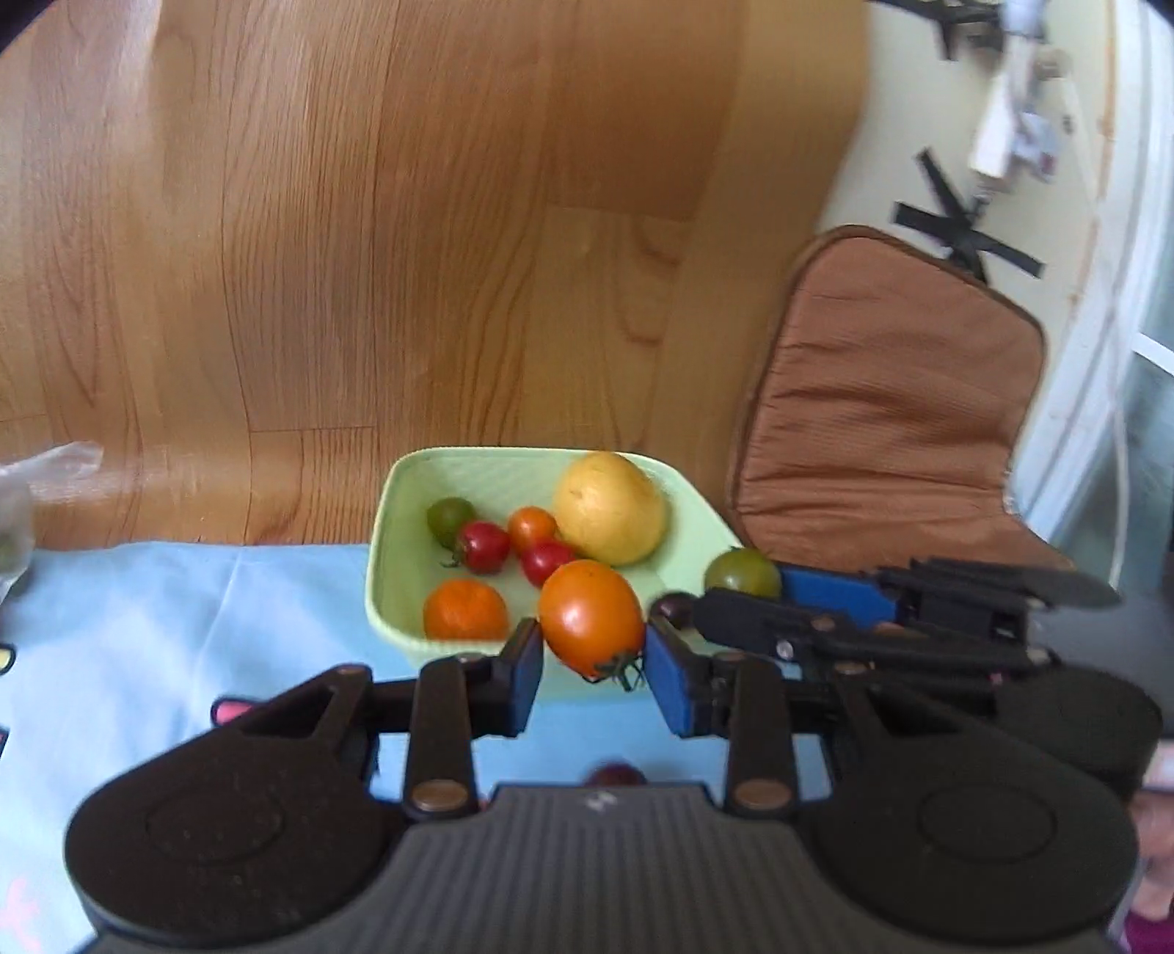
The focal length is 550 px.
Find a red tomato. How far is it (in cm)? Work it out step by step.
Position in the image: (532, 561)
Edge pixels: (526, 575), (565, 544)
Size in pixels = √((565 − 526)² + (575 − 544)²) = 50 px
True size ≈ 2.7 cm
Depth = focal length × true size ÷ size in pixels = 550 × 2.7 ÷ 50 = 29.7 cm
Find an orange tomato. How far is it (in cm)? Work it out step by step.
Position in the image: (467, 610)
Edge pixels: (423, 609), (506, 609)
Size in pixels = 506 − 423 = 83 px
True size ≈ 3.7 cm
Depth = focal length × true size ÷ size in pixels = 550 × 3.7 ÷ 83 = 24.5 cm
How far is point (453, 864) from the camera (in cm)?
4.6
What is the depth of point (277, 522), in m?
0.297
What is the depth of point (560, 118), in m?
0.225
